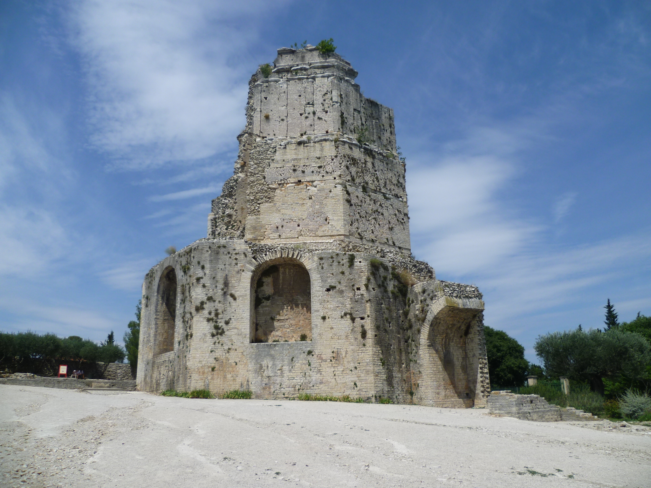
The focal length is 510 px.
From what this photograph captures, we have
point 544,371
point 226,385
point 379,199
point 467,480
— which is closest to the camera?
point 467,480

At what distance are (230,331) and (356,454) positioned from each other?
9.09 metres

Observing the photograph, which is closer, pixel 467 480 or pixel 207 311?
pixel 467 480

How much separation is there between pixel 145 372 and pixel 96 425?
9.91 m

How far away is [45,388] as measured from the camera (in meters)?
17.9

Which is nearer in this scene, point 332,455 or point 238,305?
point 332,455

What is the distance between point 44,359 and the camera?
32469 millimetres

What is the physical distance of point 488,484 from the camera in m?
7.09

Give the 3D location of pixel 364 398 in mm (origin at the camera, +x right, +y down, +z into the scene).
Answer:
(1202, 4745, 15633)

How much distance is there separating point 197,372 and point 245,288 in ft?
10.1

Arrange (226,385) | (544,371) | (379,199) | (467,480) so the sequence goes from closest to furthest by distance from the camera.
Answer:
1. (467,480)
2. (226,385)
3. (379,199)
4. (544,371)

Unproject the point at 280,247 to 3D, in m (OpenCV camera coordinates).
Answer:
(-1.56, 0.13, 17.73)

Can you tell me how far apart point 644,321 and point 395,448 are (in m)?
39.4

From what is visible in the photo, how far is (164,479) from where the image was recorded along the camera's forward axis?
6781 millimetres

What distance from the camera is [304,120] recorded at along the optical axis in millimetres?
20875

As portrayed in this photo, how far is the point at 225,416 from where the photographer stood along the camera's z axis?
11.4 metres

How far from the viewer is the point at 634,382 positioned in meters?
19.7

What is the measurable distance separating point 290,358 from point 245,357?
1.46 meters

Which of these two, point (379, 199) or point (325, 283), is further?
point (379, 199)

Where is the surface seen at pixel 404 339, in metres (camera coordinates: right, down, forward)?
(2.72, 3.30, 17.59)

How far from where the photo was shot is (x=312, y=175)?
1991 cm

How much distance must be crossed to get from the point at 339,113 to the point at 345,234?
5.31m

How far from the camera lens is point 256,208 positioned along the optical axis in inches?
784
